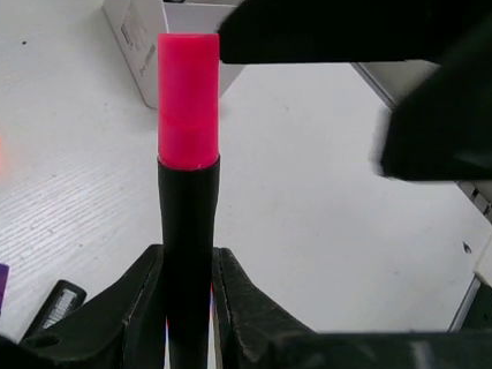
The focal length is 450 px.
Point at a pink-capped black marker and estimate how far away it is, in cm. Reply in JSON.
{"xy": [187, 55], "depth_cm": 10.4}
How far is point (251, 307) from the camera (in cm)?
9.1
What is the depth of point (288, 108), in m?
0.545
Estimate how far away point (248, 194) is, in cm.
45.6
